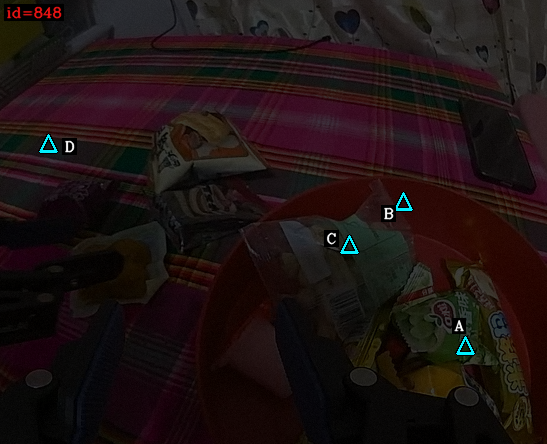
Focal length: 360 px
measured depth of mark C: 187 millimeters.
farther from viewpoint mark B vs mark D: Mark D.
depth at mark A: 157 millimeters.
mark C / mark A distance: 82 millimeters.
